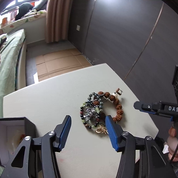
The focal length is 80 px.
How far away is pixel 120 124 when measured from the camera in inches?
8.24

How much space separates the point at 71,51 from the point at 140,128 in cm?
132.0

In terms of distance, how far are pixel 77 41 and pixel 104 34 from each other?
2.113 feet

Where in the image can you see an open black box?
[12, 135]

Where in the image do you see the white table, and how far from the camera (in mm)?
(49, 96), 222 mm

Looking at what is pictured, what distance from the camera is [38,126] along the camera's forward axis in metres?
0.165

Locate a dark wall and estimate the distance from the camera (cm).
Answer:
(128, 34), 50.7 cm

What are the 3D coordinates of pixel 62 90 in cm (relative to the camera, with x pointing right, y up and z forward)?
(-7.8, -0.5, 24.1)

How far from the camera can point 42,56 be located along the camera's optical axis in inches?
41.19

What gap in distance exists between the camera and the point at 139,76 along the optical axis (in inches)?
22.51

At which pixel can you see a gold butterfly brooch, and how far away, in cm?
[101,129], 18.9 cm

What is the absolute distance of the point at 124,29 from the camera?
0.511 metres

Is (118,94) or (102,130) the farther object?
(118,94)

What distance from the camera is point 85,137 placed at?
175 millimetres

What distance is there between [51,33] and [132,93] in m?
1.514

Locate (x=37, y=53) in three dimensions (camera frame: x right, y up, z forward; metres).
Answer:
(-0.808, 0.587, 1.082)

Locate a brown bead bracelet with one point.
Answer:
(116,104)

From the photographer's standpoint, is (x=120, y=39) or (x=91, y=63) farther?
(x=91, y=63)

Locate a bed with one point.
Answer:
(5, 57)

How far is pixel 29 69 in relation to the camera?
0.858 meters

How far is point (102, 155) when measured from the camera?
151 mm

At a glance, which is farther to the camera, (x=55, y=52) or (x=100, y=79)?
(x=55, y=52)

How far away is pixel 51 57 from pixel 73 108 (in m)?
1.088
